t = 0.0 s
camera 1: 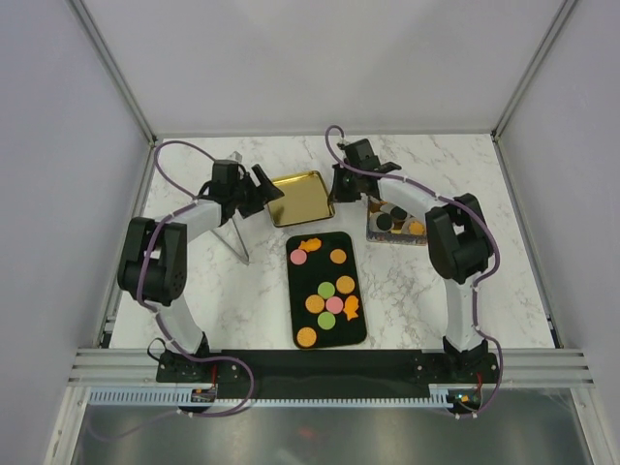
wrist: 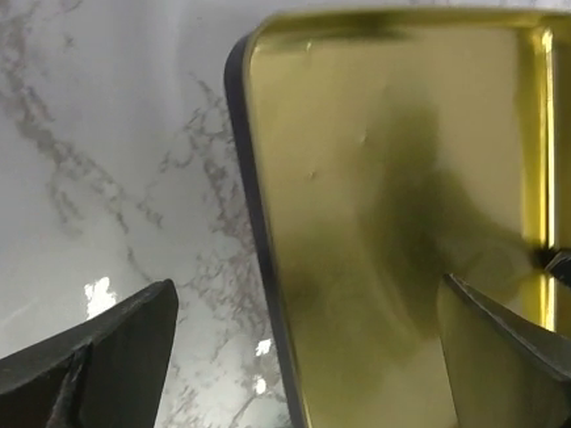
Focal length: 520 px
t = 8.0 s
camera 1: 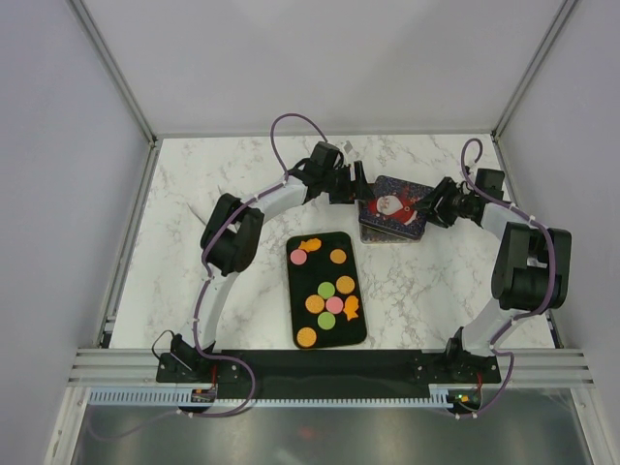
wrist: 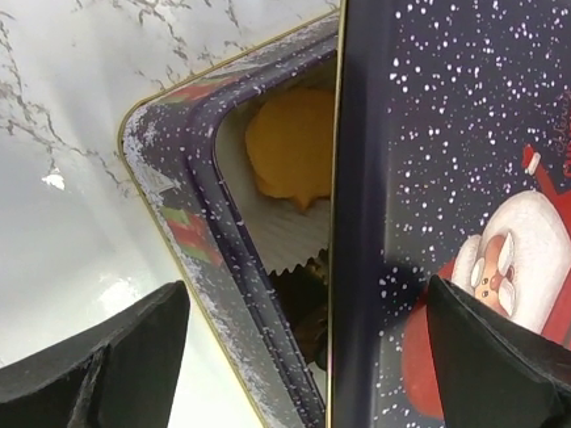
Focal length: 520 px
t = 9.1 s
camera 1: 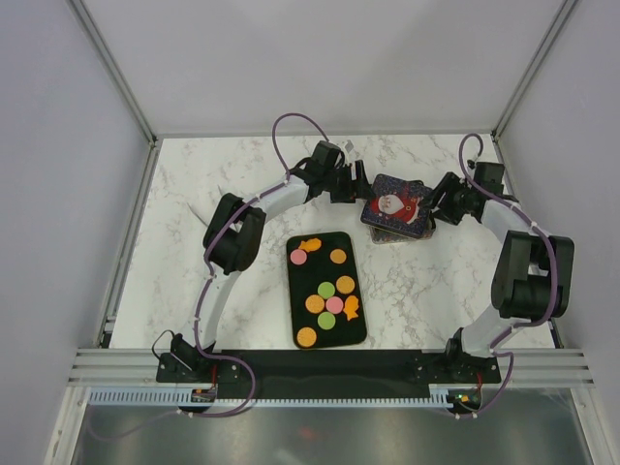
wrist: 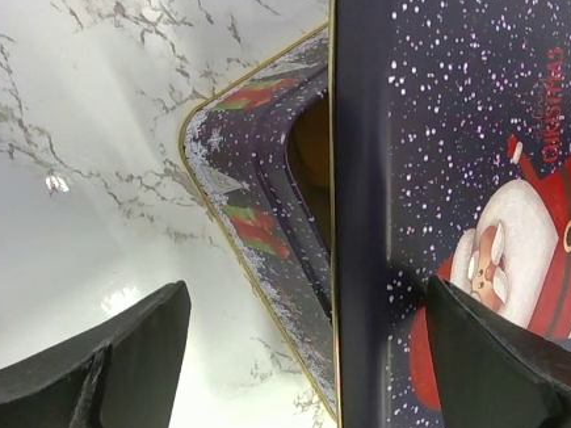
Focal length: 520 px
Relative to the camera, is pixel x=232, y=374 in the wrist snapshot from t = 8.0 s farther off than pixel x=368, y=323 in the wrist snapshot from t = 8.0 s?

Yes

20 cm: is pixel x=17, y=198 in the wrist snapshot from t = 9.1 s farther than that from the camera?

No

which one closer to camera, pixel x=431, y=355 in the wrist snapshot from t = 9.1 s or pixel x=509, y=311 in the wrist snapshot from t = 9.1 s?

Pixel x=431, y=355 in the wrist snapshot from t = 9.1 s, I think.

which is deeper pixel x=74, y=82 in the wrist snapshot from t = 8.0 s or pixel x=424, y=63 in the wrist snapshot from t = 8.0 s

That's pixel x=74, y=82 in the wrist snapshot from t = 8.0 s.

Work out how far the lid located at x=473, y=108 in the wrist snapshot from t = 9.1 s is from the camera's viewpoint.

15.0 cm, roughly.

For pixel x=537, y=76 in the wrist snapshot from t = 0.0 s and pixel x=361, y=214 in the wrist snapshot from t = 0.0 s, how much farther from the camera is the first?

Pixel x=537, y=76 in the wrist snapshot from t = 0.0 s is 5.4 cm farther back.

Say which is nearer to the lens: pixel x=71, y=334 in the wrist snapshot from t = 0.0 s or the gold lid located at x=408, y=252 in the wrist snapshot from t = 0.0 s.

That's pixel x=71, y=334 in the wrist snapshot from t = 0.0 s.

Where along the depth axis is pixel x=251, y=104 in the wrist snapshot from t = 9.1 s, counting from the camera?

15.1 cm from the camera.

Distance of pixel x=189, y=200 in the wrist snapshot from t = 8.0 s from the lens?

Its depth is about 13.1 cm.

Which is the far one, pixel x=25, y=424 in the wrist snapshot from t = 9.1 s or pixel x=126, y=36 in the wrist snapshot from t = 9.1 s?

Pixel x=126, y=36 in the wrist snapshot from t = 9.1 s lies farther out.

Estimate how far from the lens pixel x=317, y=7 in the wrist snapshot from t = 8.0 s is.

It's roughly 20.4 cm from the lens.

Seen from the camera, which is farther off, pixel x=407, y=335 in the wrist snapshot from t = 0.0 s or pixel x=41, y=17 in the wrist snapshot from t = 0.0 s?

Pixel x=407, y=335 in the wrist snapshot from t = 0.0 s, I'd say.

